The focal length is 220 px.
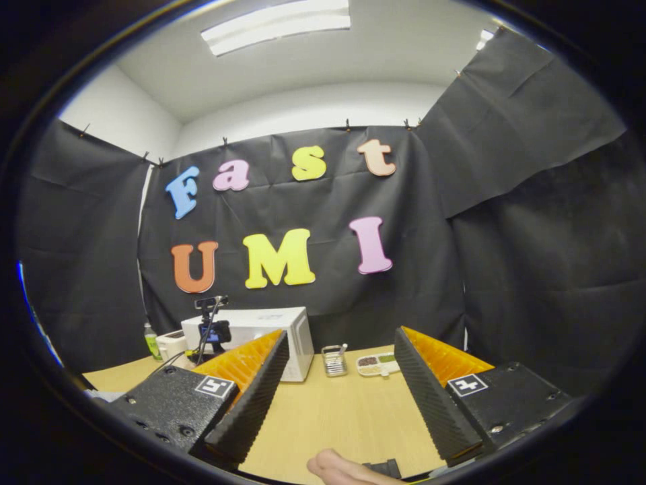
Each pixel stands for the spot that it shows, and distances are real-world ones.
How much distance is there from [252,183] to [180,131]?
1.932 m

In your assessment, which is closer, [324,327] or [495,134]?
[495,134]

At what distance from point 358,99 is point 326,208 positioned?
5.004ft

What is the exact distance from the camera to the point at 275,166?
1154 millimetres

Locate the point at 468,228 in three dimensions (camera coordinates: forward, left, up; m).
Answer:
(0.819, -0.664, 0.080)

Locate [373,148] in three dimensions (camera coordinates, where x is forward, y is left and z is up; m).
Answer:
(1.144, -0.291, 0.636)

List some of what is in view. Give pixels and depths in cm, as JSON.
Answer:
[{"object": "food tray", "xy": [377, 364], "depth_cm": 61.9}, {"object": "basket", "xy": [334, 360], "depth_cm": 63.7}, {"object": "microwave", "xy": [297, 349], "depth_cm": 59.1}]

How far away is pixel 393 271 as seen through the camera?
3.188ft

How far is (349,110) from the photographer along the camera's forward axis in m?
1.590

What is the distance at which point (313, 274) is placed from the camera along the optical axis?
3.300ft

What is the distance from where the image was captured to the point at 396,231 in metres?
1.008

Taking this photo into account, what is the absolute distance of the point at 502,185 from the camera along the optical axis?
55.8 centimetres

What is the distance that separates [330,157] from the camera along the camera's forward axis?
1.164m

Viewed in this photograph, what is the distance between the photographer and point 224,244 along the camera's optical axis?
1047 mm

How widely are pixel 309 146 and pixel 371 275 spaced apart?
0.920 metres

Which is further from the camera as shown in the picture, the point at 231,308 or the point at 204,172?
the point at 204,172

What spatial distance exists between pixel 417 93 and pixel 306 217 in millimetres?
2152

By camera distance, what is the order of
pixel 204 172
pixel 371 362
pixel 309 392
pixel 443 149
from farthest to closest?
pixel 204 172
pixel 443 149
pixel 371 362
pixel 309 392
